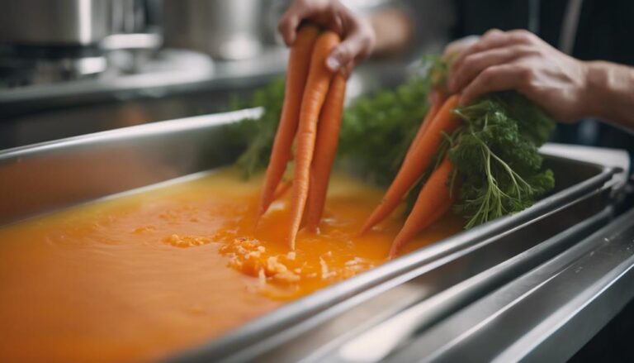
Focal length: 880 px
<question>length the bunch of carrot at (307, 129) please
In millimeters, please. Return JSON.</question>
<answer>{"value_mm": 219}</answer>
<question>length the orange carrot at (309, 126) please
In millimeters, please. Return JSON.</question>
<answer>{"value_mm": 216}</answer>
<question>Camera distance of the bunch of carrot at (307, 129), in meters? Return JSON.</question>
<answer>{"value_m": 0.862}</answer>
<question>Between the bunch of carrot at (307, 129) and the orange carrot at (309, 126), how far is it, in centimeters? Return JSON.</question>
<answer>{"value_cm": 0.4}</answer>
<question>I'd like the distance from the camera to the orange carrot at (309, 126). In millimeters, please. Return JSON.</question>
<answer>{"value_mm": 864}</answer>
